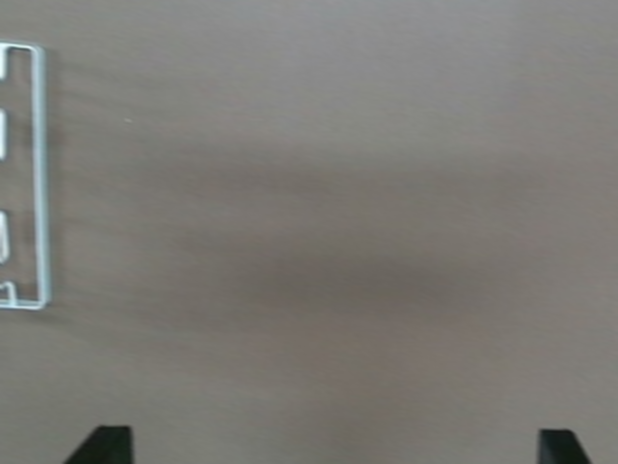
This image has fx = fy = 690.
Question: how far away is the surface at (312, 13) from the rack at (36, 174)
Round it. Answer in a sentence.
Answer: In the real scene, the rack at (36, 174) and the surface at (312, 13) are separated by 11 inches, point to point.

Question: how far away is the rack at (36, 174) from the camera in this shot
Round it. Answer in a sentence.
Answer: In camera coordinates, the rack at (36, 174) has a depth of 24 inches.

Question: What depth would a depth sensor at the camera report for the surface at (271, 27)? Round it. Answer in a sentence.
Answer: Relative to the camera, the surface at (271, 27) sits at a depth of 22 inches.

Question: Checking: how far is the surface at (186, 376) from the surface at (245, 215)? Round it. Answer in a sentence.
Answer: The segment joining the surface at (186, 376) and the surface at (245, 215) has a length of 7 inches.

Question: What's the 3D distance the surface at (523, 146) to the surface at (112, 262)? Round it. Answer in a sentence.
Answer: Going straight from the surface at (523, 146) to the surface at (112, 262) covers 15 inches.

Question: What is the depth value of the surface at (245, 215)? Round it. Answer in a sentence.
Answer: Looking through the camera, the surface at (245, 215) is about 24 inches away.

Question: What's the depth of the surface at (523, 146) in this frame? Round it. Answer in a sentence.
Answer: The estimated depth of the surface at (523, 146) from the camera is 22 inches.

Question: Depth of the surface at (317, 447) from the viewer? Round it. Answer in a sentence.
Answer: The z-distance from the camera to the surface at (317, 447) is 27 inches.

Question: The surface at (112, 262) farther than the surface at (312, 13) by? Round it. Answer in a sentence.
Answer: The distance from the camera to the surface at (112, 262) exceeds that to the surface at (312, 13) by 3 inches.

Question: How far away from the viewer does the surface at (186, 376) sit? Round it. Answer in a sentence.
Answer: The distance from the camera to the surface at (186, 376) is 26 inches.

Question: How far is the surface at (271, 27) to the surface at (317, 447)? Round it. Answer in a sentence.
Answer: The distance separating the surface at (271, 27) and the surface at (317, 447) is roughly 15 inches.

